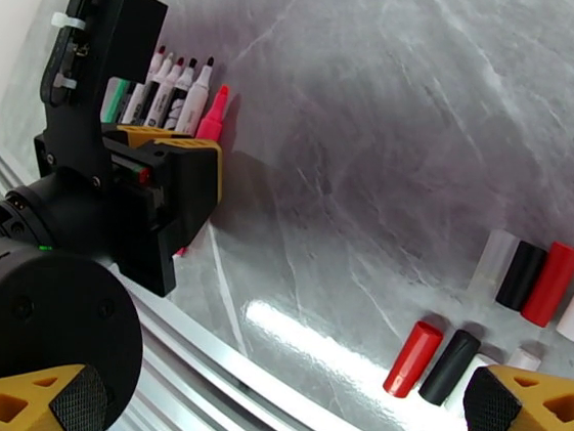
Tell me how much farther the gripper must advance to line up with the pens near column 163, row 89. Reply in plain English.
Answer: 258 mm.
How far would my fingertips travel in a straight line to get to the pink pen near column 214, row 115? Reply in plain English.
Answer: Close to 231 mm.
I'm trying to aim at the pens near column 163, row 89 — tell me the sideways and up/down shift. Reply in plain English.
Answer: About 93 mm left and 1 mm up.
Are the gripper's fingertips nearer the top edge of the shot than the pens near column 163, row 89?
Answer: No.
